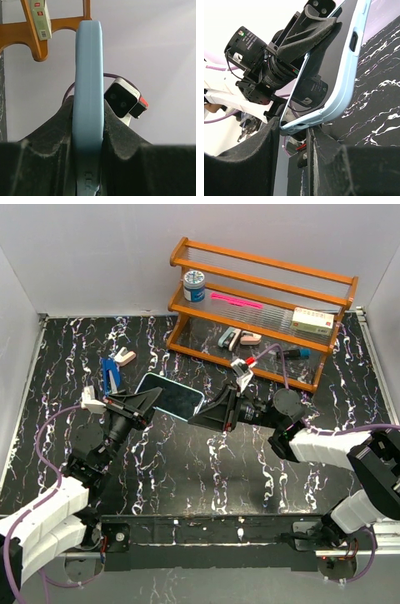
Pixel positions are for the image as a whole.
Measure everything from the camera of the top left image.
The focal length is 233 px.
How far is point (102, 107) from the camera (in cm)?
9.8
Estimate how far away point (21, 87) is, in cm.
83.4
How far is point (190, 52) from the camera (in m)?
0.893
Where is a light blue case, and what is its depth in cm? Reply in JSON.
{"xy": [88, 78], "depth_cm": 10.4}
